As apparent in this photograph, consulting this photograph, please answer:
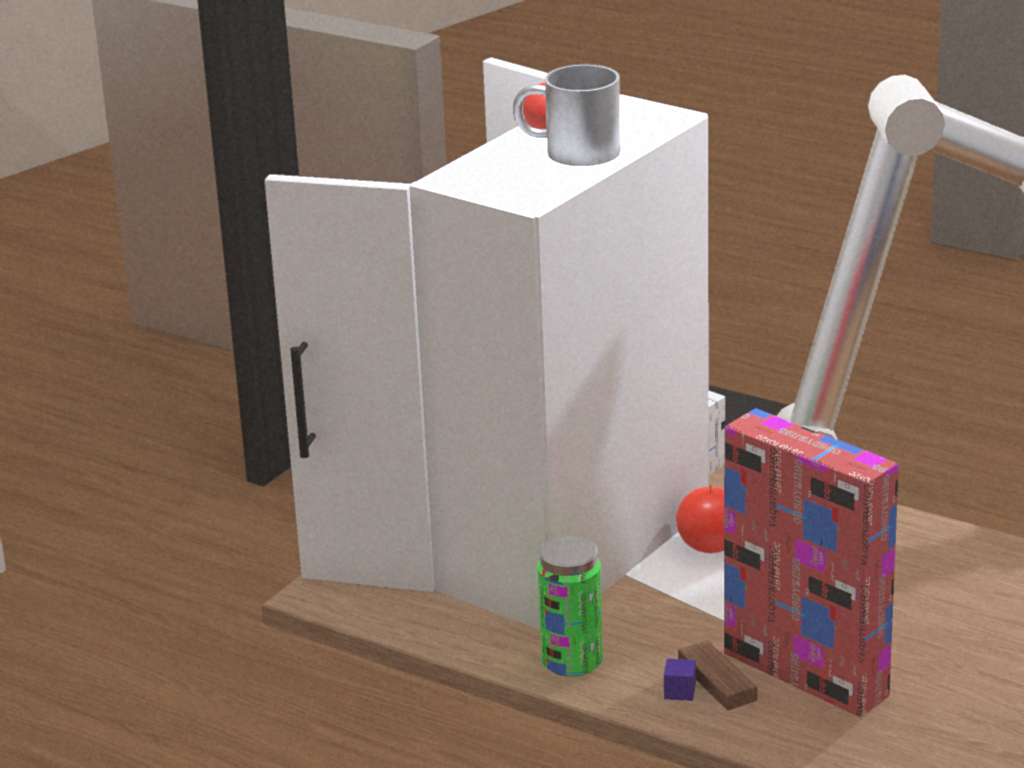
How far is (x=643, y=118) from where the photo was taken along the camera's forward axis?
2.75 metres

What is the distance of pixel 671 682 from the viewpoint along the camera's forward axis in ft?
8.60

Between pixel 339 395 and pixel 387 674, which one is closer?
pixel 339 395

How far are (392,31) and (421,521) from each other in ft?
7.55

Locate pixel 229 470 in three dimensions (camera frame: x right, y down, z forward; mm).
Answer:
(-574, 176, 4999)

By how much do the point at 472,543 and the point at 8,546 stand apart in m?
2.21

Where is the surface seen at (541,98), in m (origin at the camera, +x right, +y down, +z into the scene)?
(0.032, -0.311, 2.681)

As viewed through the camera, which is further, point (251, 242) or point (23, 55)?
point (23, 55)

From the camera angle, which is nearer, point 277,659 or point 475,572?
point 475,572

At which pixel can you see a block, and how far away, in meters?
[720, 676], 2.631 meters

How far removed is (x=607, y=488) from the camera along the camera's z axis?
2.77 metres

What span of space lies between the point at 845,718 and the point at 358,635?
557 mm

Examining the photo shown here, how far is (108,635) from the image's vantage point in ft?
14.69

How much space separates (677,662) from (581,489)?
225mm

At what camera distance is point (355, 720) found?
4.21 metres

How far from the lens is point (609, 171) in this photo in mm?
2616

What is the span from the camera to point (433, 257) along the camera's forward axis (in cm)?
262.4

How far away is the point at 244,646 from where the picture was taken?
14.526 ft

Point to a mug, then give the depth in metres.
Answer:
(577, 115), 2.603 metres
